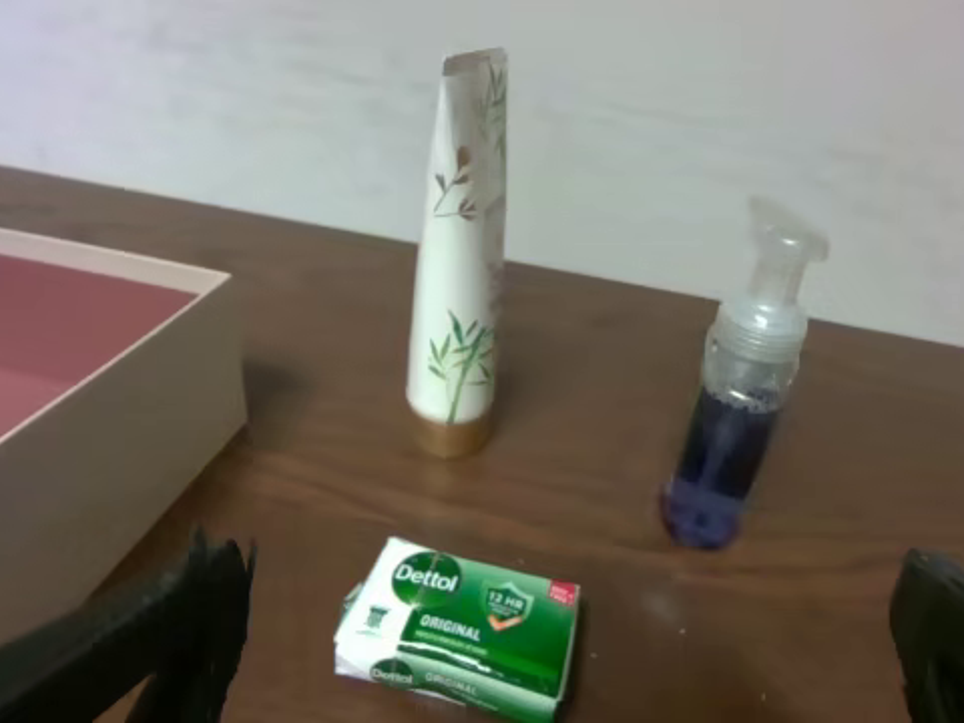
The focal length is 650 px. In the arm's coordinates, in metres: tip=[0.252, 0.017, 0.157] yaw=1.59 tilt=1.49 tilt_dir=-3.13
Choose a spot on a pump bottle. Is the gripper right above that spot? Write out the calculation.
Pump bottle: at (740, 392)
Where the gripper would land: below the picture
Offset right in the picture ~ 0.085 m
Offset up in the picture ~ 0.183 m
Picture right, in the arm's axes = (cos(yaw), sin(yaw)) = (cos(1.59), sin(1.59)) = (-0.019, 1.000)
Picture up, in the arm's axes = (-sin(yaw), cos(yaw)) = (-1.000, -0.019)
Move = offset right * picture right + offset up * picture up = 0.085 * (-0.019, 1.000) + 0.183 * (-1.000, -0.019) = (-0.185, 0.082) m
Target = tip + move = (0.252, 0.017) + (-0.185, 0.082) = (0.067, 0.099) m
Distance to move = sqrt((-0.185)**2 + 0.082**2) = 0.202 m
Lined up (within 0.02 m)? 0.202 >= 0.02, so no
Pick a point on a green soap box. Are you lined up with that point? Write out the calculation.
Green soap box: at (466, 617)
Where the gripper would land: below the picture
Offset right in the picture ~ -0.024 m
Offset up in the picture ~ 0.102 m
Picture right, in the arm's axes = (cos(yaw), sin(yaw)) = (cos(1.59), sin(1.59)) = (-0.019, 1.000)
Picture up, in the arm's axes = (-sin(yaw), cos(yaw)) = (-1.000, -0.019)
Move = offset right * picture right + offset up * picture up = -0.024 * (-0.019, 1.000) + 0.102 * (-1.000, -0.019) = (-0.102, -0.026) m
Target = tip + move = (0.252, 0.017) + (-0.102, -0.026) = (0.150, -0.009) m
Distance to move = sqrt((-0.102)**2 + (-0.026)**2) = 0.105 m
Lined up (within 0.02 m)? 0.105 >= 0.02, so no
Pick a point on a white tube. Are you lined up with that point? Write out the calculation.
White tube: at (456, 256)
Where the gripper would land: below the picture
Offset right in the picture ~ -0.051 m
Offset up in the picture ~ 0.228 m
Picture right, in the arm's axes = (cos(yaw), sin(yaw)) = (cos(1.59), sin(1.59)) = (-0.019, 1.000)
Picture up, in the arm's axes = (-sin(yaw), cos(yaw)) = (-1.000, -0.019)
Move = offset right * picture right + offset up * picture up = -0.051 * (-0.019, 1.000) + 0.228 * (-1.000, -0.019) = (-0.227, -0.055) m
Target = tip + move = (0.252, 0.017) + (-0.227, -0.055) = (0.025, -0.038) m
Distance to move = sqrt((-0.227)**2 + (-0.055)**2) = 0.234 m
Lined up (within 0.02 m)? 0.234 >= 0.02, so no
